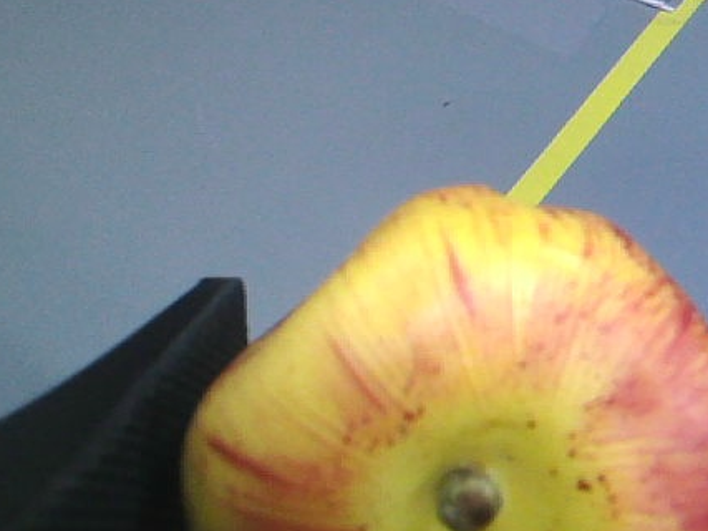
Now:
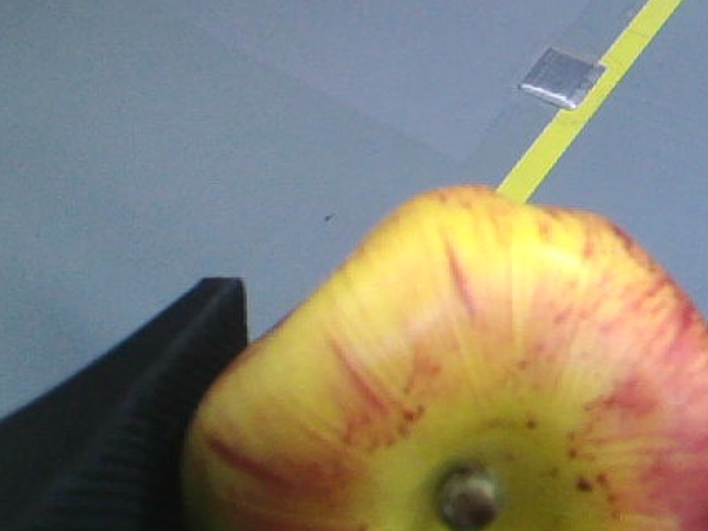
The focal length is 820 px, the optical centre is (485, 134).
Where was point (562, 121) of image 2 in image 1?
[662, 22]
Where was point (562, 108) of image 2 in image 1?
[662, 10]
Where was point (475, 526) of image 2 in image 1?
moved
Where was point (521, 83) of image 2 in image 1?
out of view
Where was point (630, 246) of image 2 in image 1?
on the gripper
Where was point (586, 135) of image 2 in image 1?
[685, 33]
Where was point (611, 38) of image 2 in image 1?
out of view
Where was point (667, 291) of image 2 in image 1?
on the gripper
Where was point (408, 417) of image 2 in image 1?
moved
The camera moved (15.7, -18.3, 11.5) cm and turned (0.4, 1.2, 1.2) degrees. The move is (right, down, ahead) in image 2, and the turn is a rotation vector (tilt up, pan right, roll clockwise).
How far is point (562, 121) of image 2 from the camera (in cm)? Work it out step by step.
Match in image 1: (662, 22)
Lens distortion: small
Corrected for the turn = (662, 22) rotated by (-0.4, -1.2, -1.2) degrees = (642, 25)
Parallax in y = 25 - 121 = -96 px
Pixels from centre = 25 - 134 = -109 px
Depth = (focal length * move down - pixels from centre * move ahead) / parallax = (820 * (-18.3) - (-109) * 11.5) / (-96) = (-15006 - (-1253.5)) / (-96) = -13752.5 / (-96) = 143.3 cm
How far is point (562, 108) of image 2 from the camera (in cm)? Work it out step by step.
Match in image 1: (662, 10)
Lens distortion: small
Corrected for the turn = (662, 10) rotated by (-0.4, -1.2, -1.2) degrees = (641, 13)
Parallax in y = 13 - 108 = -95 px
Pixels from centre = 13 - 134 = -121 px
Depth = (focal length * move down - pixels from centre * move ahead) / parallax = (820 * (-18.3) - (-121) * 11.5) / (-95) = (-15006 - (-1391.5)) / (-95) = -13614.5 / (-95) = 143.3 cm
